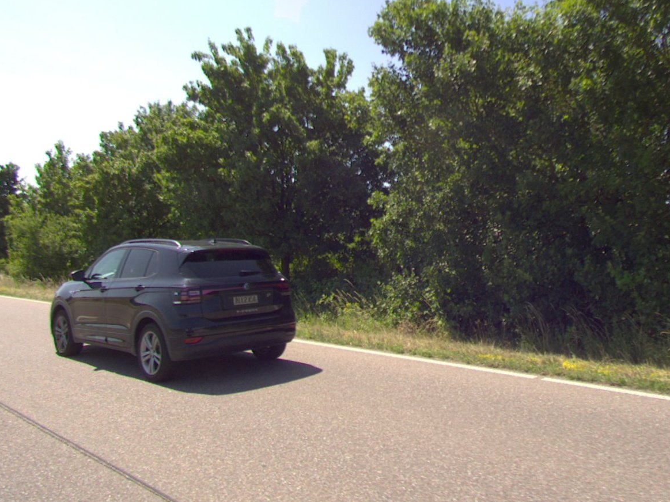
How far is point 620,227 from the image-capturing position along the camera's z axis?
10.2 metres

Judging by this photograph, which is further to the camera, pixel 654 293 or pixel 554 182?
pixel 554 182

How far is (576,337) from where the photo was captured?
8837 millimetres

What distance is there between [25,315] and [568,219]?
1244 centimetres

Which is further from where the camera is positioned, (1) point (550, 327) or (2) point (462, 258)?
(2) point (462, 258)

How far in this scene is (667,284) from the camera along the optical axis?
8129 mm

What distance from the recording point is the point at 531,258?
10.6 meters

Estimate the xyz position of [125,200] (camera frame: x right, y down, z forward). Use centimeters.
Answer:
(-880, -211, 2553)

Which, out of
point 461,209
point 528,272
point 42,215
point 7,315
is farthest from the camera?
point 42,215

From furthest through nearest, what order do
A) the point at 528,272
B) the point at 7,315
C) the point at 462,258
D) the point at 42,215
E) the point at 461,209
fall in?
the point at 42,215 > the point at 7,315 > the point at 461,209 > the point at 462,258 > the point at 528,272

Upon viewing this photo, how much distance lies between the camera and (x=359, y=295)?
5.27 m

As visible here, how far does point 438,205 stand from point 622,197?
3.54 metres

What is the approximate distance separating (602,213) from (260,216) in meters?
9.21

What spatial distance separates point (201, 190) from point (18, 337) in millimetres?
7003

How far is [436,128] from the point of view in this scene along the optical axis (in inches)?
462

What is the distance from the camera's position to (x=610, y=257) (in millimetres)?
9398

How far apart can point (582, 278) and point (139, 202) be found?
19.3 metres

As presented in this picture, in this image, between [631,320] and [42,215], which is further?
[42,215]

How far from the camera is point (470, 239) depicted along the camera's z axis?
1183cm

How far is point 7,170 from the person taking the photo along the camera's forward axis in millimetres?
40187

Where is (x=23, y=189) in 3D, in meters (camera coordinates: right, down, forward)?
(-16.74, -3.28, 33.05)

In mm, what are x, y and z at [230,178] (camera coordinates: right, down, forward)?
(-2689, -1843, 15369)

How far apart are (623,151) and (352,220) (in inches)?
329
